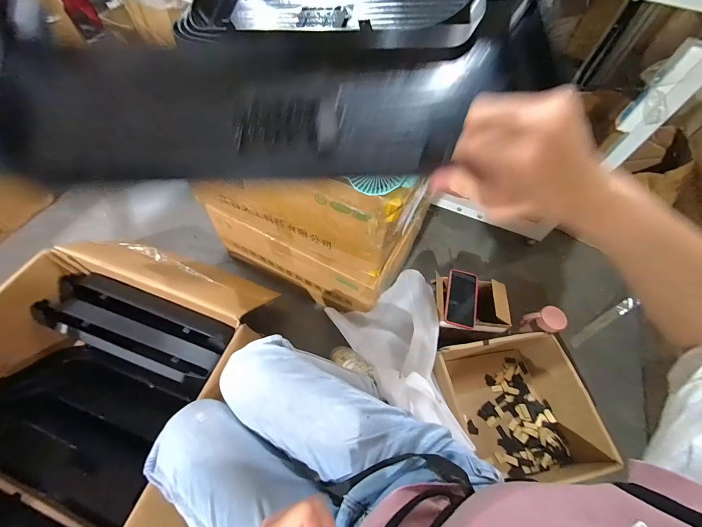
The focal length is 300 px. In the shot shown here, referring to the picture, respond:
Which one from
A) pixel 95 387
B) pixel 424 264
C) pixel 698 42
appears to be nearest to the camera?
pixel 698 42

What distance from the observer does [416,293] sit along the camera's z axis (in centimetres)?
83.5

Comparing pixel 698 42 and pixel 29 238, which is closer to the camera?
pixel 698 42

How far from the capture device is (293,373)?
50.4 centimetres

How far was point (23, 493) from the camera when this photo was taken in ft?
2.270

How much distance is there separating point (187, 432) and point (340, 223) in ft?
1.452

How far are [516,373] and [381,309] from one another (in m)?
0.432

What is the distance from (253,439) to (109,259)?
0.576 meters

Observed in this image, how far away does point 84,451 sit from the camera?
2.211ft

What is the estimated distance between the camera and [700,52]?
2.018 ft

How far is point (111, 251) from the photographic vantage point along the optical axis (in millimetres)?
772

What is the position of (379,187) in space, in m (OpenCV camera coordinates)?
(0.048, -0.129, 0.512)

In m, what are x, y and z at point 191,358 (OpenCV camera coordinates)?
(-0.372, 0.222, 0.703)

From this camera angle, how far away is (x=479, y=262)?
108.0 centimetres

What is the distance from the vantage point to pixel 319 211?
62.3 centimetres

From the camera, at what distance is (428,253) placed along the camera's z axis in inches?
43.85

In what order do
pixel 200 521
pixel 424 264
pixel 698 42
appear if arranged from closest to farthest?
pixel 200 521 < pixel 698 42 < pixel 424 264

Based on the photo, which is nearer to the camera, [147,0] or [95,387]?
[95,387]

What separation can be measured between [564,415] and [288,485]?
0.743 metres

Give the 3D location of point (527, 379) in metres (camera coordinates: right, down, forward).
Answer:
(0.531, 0.347, 0.905)

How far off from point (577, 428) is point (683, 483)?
740 millimetres

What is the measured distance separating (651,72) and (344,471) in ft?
3.384

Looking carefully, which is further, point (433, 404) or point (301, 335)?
point (301, 335)
